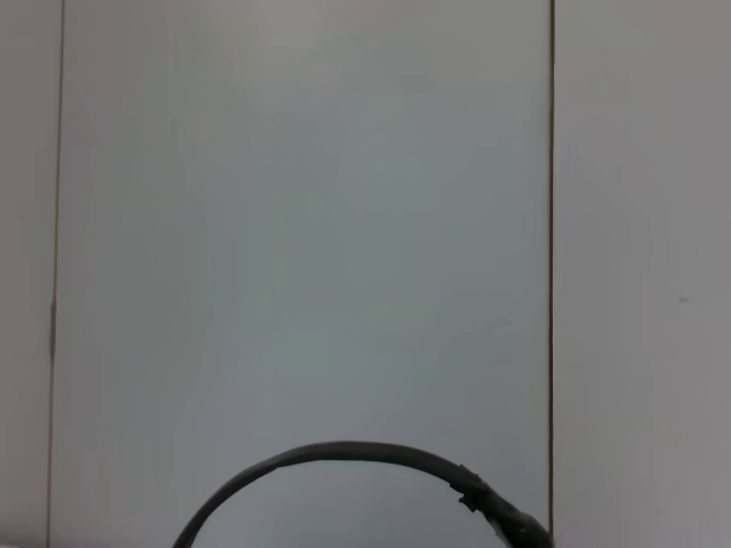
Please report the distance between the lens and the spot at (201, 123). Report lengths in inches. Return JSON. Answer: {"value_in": 20.8}
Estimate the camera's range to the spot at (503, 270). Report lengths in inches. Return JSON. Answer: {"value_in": 17.8}
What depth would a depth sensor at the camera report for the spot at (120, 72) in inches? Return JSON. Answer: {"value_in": 21.7}
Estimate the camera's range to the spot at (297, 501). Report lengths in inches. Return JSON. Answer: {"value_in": 19.6}
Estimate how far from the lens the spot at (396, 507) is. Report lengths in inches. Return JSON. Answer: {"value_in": 18.6}
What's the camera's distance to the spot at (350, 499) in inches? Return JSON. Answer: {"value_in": 19.1}
